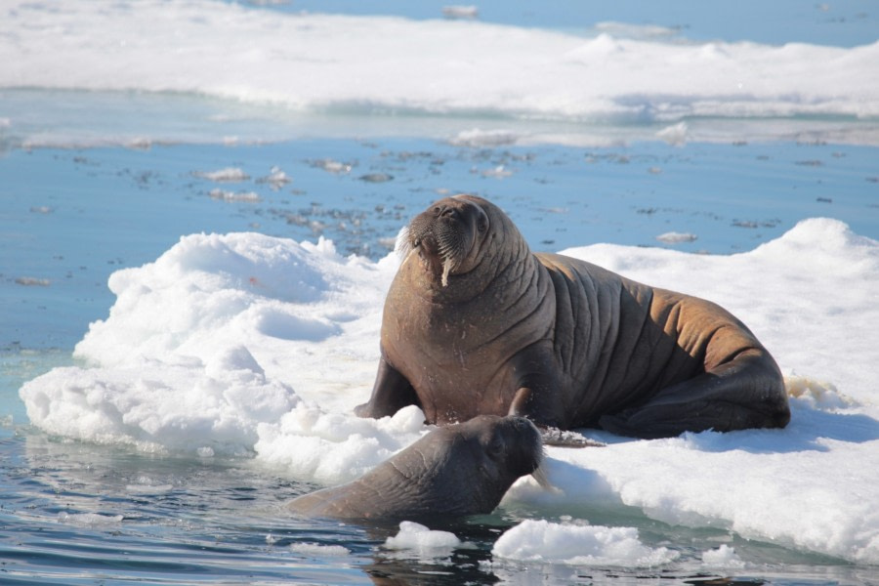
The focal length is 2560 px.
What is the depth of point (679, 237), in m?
22.828
